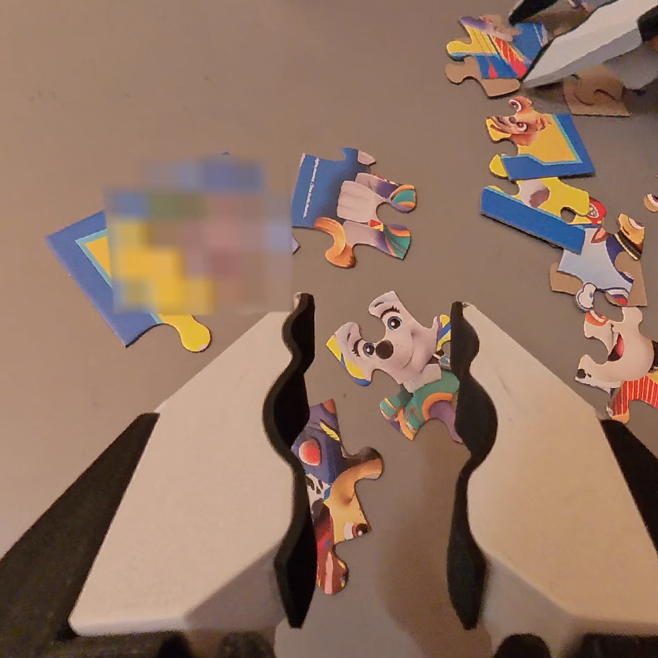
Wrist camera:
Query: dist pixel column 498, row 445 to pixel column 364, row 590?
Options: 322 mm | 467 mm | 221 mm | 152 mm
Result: 152 mm
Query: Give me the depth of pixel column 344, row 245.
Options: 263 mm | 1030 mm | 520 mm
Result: 263 mm
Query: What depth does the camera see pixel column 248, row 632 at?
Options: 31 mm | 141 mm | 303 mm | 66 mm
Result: 66 mm
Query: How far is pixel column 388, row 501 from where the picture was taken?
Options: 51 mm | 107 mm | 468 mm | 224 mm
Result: 224 mm
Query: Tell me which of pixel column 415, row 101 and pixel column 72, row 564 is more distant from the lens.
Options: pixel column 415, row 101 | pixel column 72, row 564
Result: pixel column 415, row 101
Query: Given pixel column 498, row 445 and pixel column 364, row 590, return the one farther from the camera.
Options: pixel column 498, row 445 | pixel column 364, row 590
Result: pixel column 364, row 590
